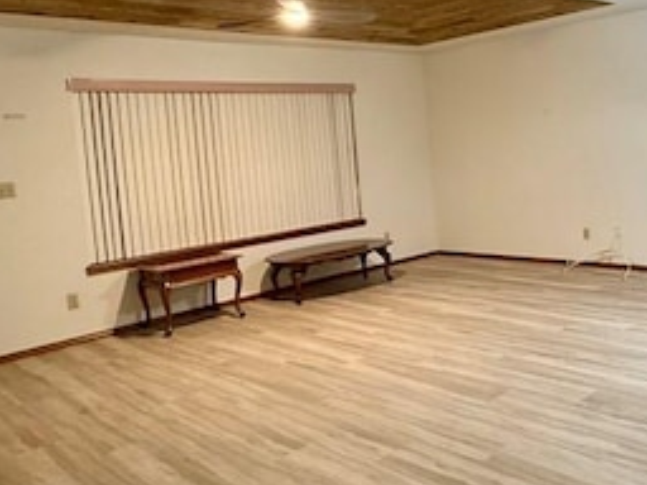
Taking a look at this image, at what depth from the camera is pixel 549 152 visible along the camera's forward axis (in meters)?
6.42

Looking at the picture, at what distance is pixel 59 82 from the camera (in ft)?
18.5

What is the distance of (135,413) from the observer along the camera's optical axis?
163 inches

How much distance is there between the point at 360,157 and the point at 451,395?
410cm

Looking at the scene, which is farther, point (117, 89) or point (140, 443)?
point (117, 89)

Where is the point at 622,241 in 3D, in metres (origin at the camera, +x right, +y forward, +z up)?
(2.85, 5.84, -0.01)

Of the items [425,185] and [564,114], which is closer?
[564,114]

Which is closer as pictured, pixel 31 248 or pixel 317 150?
pixel 31 248

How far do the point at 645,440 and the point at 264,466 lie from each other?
168 cm

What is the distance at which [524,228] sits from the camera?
22.5 feet

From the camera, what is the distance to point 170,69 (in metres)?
6.13

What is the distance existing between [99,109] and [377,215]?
2.97 meters

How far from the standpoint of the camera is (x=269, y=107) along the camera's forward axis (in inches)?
264

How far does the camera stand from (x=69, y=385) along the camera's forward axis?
4.85 metres

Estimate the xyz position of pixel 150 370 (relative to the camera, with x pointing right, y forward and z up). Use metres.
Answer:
(-1.03, 4.93, -0.80)

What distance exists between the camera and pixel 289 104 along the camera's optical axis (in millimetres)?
6809

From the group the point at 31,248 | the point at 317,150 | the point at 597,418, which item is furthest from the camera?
the point at 317,150

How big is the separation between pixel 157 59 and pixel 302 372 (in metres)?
3.17

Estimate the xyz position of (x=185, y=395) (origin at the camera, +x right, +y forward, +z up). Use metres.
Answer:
(-0.71, 4.31, -0.85)

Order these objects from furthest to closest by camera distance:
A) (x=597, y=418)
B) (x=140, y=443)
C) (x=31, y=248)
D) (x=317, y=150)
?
(x=317, y=150) → (x=31, y=248) → (x=140, y=443) → (x=597, y=418)

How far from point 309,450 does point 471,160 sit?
4.81 meters

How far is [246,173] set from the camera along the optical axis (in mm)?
6632

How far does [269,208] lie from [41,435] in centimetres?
319
